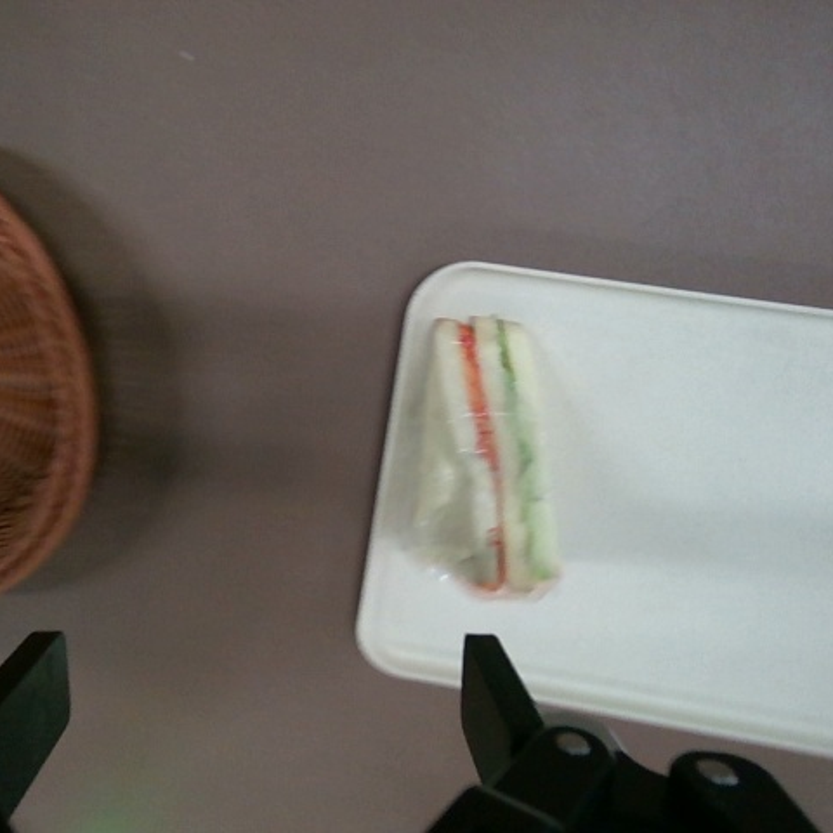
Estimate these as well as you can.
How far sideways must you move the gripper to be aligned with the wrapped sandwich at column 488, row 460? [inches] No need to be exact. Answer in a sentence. Compared with the fingertips, the wrapped sandwich at column 488, row 460 sits off to the side by 4 in right.
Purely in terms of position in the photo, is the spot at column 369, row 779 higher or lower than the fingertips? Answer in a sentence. The spot at column 369, row 779 is lower in the photo.
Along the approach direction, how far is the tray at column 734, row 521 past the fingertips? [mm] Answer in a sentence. The approach depth from the fingertips to the tray at column 734, row 521 is about 219 mm.
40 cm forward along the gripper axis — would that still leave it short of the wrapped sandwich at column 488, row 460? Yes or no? no
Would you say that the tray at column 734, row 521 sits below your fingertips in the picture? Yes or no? No.
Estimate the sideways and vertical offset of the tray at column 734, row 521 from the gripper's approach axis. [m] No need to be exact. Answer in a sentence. The in-plane displacement from the gripper axis to the tray at column 734, row 521 amounts to 0.25 m right and 0.04 m down.
